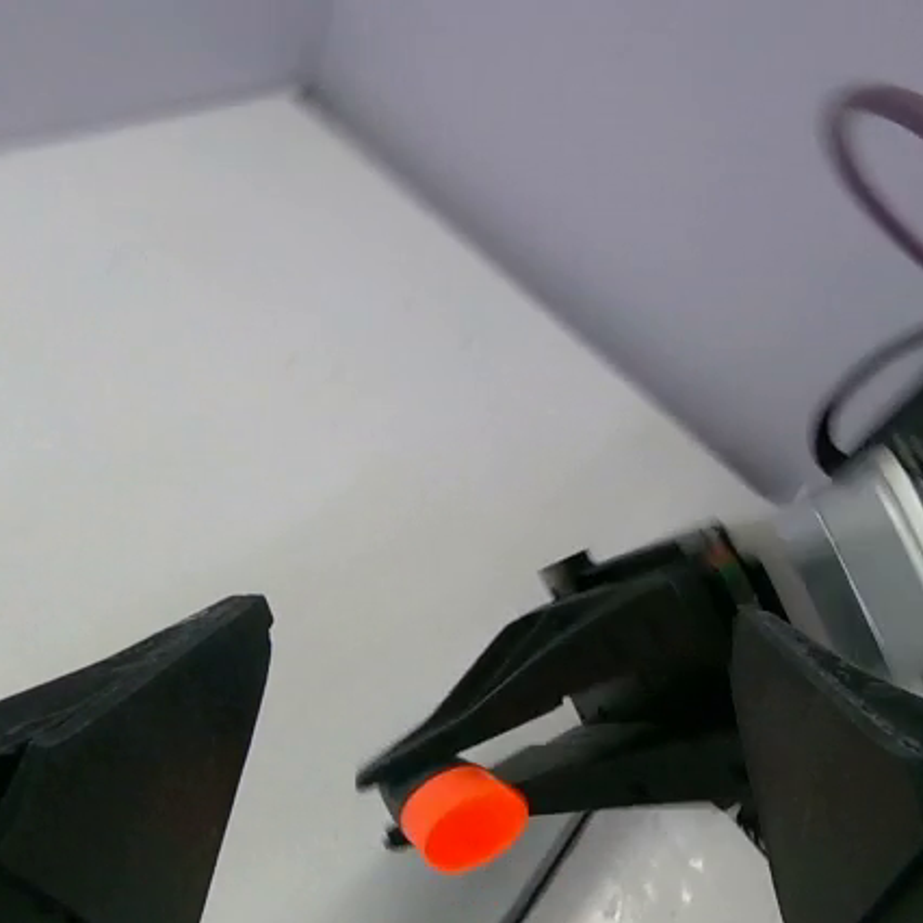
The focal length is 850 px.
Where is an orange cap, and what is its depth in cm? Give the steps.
Location: (464, 817)
Endpoints: (425, 855), (500, 780)
Size in the image = sqrt((500 - 425)^2 + (855 - 780)^2) = 106 px
True size ≈ 2.8 cm
Distance = focal length * true size / size in the image = 850 * 2.8 / 106 = 22.5 cm
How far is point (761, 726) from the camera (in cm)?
12.8
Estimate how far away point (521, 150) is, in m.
0.86
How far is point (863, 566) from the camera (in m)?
0.17
